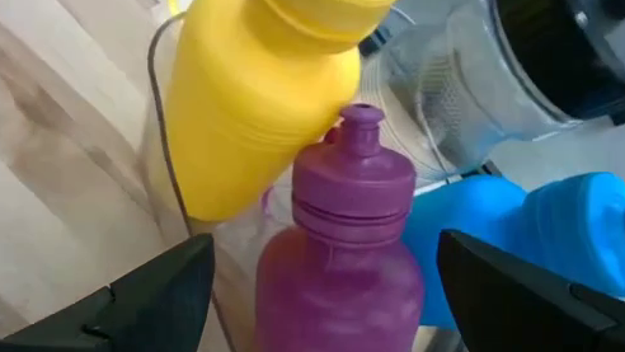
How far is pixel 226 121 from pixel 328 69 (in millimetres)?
43

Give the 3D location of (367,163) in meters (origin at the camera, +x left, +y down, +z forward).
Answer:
(-0.019, -0.004, 0.147)

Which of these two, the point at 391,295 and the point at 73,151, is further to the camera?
the point at 73,151

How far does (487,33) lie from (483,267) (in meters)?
0.09

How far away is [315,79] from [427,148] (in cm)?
5.7

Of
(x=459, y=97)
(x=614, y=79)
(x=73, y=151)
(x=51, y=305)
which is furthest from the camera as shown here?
(x=73, y=151)

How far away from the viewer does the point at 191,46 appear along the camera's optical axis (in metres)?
0.15

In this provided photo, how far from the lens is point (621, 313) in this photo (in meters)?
0.07

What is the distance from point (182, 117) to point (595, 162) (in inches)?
102.86

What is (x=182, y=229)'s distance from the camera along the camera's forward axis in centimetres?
26.1

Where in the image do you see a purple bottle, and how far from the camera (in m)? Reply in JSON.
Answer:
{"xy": [336, 250], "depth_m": 0.151}

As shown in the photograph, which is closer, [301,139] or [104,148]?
[301,139]

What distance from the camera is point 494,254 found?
90mm

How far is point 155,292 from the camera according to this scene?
70 millimetres

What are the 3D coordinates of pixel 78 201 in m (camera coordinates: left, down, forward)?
(0.137, 0.015, 0.235)

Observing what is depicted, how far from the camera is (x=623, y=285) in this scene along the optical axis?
0.14 m

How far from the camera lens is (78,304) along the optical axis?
6.6 cm

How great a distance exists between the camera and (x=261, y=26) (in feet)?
0.45
